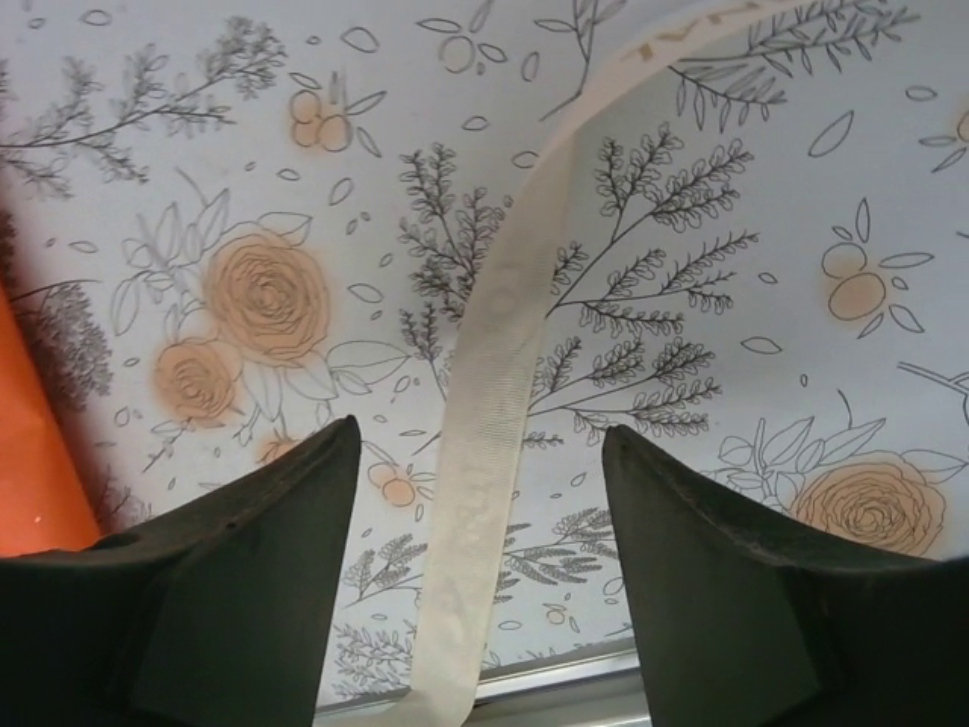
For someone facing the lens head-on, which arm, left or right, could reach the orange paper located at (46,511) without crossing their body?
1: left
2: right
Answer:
2
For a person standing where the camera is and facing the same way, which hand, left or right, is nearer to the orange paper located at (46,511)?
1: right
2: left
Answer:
2
